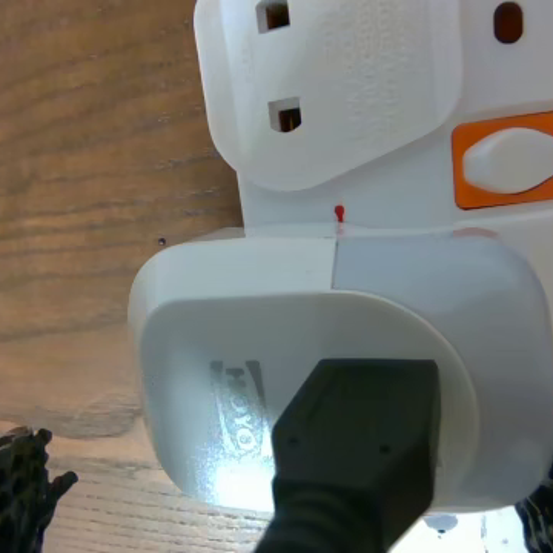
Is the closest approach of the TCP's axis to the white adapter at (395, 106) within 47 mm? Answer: No
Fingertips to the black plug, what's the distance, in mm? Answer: 49
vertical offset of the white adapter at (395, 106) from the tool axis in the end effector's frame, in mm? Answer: 61 up
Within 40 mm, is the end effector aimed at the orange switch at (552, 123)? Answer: No
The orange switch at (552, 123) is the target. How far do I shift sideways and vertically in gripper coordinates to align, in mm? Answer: 53 right / 59 up
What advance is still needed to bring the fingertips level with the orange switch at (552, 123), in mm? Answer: 19
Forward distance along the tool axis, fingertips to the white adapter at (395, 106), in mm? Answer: 21
